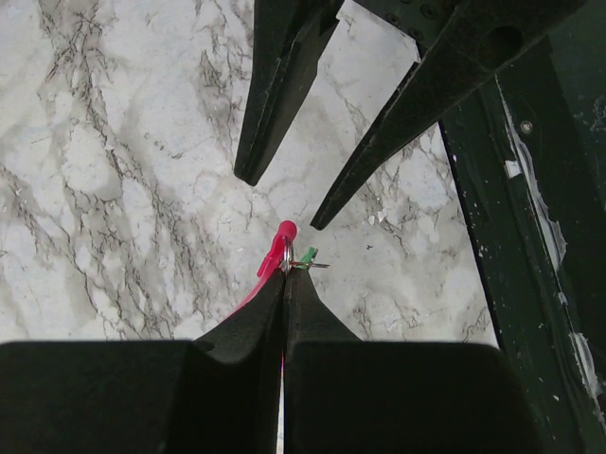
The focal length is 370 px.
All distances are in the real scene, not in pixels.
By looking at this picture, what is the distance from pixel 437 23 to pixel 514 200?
26.6 cm

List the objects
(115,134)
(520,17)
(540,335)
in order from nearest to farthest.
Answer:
1. (520,17)
2. (540,335)
3. (115,134)

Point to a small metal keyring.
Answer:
(287, 255)

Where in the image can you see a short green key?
(308,255)

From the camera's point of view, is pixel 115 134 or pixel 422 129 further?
pixel 115 134

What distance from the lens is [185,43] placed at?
1.190 feet

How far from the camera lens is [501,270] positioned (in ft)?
1.080

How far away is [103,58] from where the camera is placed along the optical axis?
36.0 centimetres

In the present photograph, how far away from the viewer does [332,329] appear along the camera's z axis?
85mm

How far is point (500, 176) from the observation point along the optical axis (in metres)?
0.343

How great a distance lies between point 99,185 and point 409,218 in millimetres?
286

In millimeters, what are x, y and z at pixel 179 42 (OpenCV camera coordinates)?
(-125, -188, 363)

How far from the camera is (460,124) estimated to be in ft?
1.152

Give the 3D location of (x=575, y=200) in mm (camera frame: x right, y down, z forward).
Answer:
(246, -29, 336)

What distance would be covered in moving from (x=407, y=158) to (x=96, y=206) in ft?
0.952

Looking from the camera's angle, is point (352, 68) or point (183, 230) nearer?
point (183, 230)

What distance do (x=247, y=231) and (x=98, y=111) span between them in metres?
0.186

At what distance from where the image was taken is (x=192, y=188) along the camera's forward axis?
1.115 feet

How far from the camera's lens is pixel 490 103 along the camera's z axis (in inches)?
13.92
